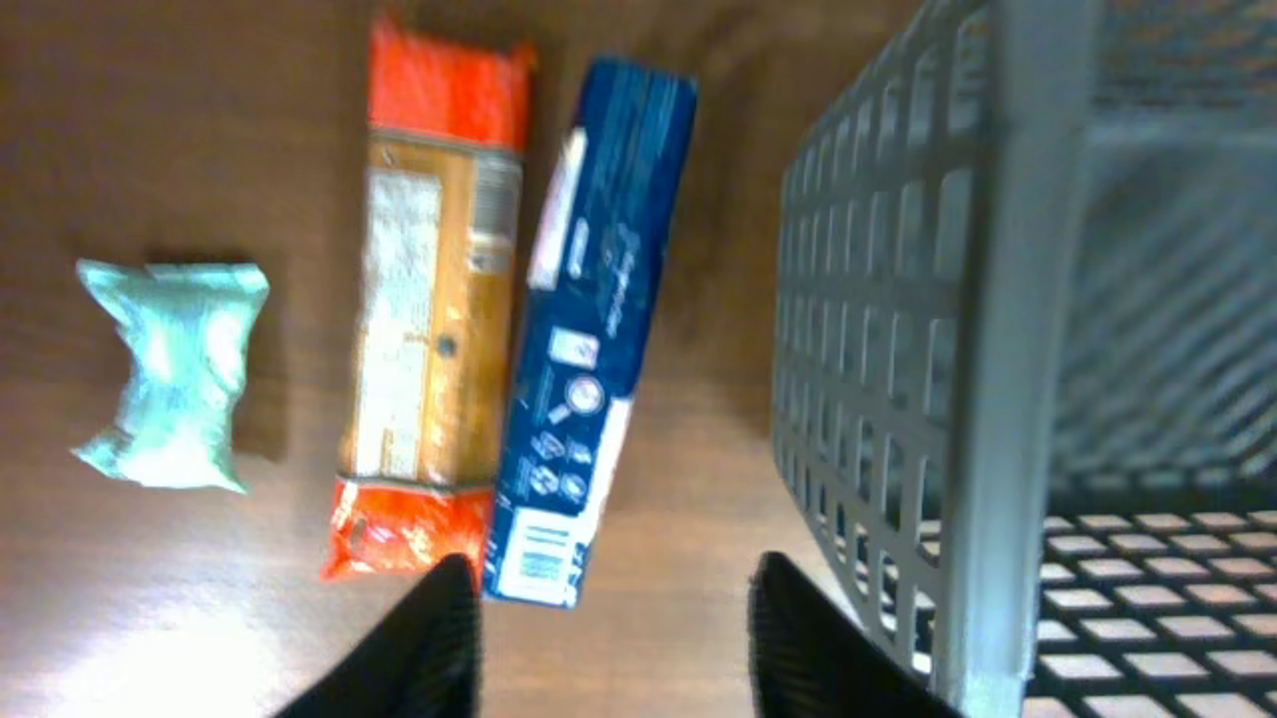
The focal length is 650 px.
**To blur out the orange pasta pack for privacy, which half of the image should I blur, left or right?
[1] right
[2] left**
[2]

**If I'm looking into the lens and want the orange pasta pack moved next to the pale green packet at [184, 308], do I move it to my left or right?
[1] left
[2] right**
[2]

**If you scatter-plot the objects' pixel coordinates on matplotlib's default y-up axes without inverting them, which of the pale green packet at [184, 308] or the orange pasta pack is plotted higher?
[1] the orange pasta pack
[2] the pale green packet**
[2]

